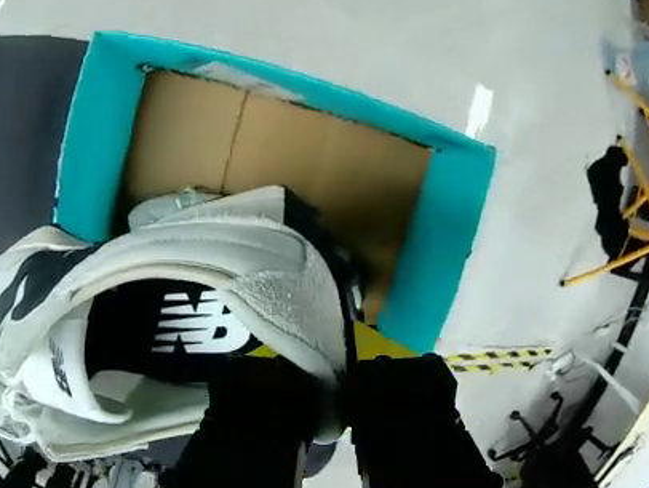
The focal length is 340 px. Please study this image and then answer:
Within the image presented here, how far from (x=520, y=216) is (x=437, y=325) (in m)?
1.336

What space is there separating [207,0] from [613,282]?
2802 millimetres

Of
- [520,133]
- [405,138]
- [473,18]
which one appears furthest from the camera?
[520,133]

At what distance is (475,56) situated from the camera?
116.9cm

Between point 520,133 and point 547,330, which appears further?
point 547,330

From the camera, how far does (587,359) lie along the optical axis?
1708 millimetres

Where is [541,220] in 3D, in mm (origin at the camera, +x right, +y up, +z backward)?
(1069, 90, -1428)

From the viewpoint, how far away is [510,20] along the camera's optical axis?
1142 mm

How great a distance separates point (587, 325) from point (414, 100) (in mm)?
1905

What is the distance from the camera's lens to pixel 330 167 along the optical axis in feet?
1.387

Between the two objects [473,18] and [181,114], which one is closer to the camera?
[181,114]

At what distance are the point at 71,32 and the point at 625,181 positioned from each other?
2.973m

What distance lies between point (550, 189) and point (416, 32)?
3.285 feet

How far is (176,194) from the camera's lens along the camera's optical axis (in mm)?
372

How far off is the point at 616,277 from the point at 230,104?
2.537 metres

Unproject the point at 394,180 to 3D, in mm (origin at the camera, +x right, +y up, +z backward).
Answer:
(92, 84, -438)

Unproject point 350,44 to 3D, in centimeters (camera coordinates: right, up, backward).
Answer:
(9.4, 72.9, -108.5)

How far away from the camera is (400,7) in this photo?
1.069 m

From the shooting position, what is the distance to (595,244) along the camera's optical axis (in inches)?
61.52

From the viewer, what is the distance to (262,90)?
1.086 ft

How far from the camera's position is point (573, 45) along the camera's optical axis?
4.000 feet

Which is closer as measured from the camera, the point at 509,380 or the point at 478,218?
the point at 478,218

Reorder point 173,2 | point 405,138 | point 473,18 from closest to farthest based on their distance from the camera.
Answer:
point 405,138 → point 173,2 → point 473,18
